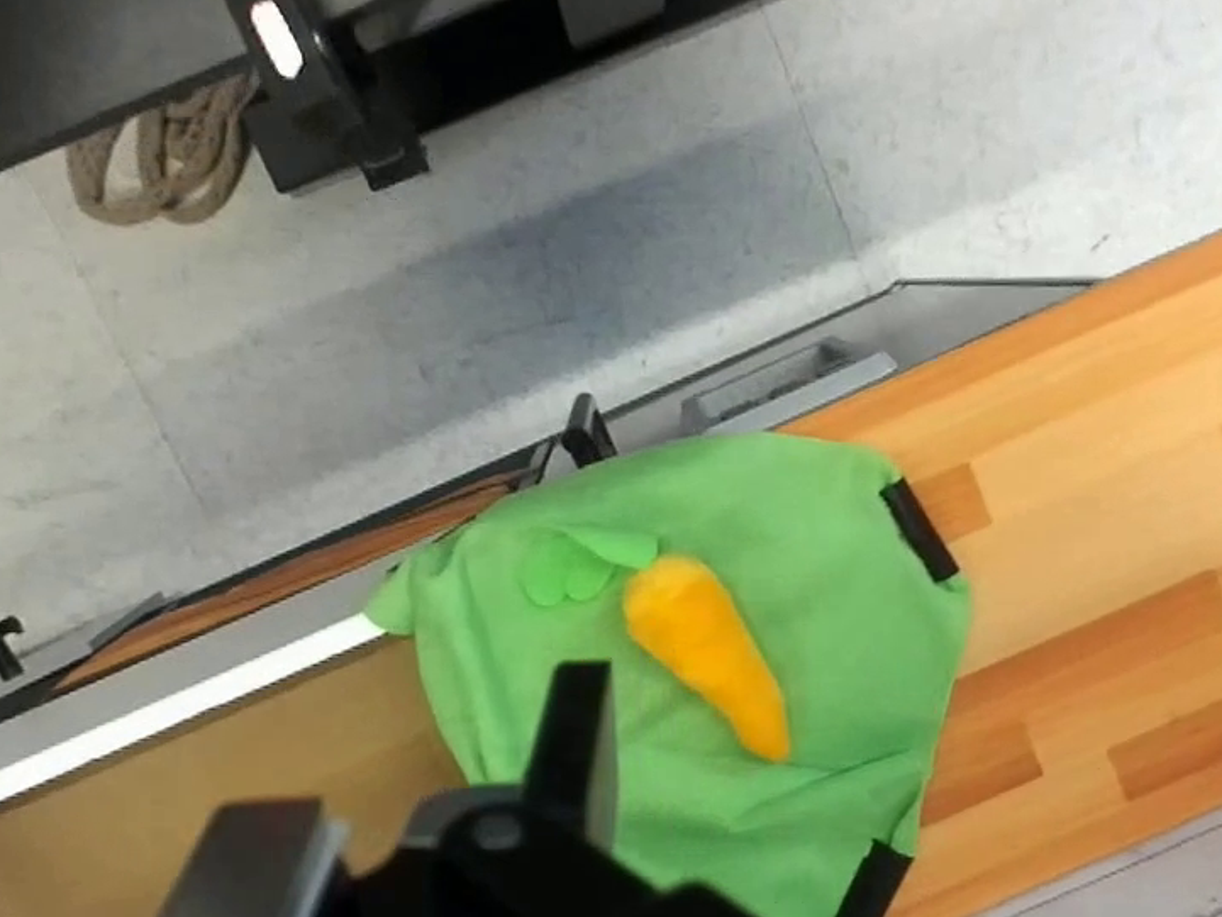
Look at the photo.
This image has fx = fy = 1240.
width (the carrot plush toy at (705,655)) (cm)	3.6
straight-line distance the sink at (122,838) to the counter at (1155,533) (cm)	53.7
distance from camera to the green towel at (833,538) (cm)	54.1
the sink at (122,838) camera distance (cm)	64.6
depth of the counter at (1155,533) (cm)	55.4
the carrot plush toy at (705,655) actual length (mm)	94
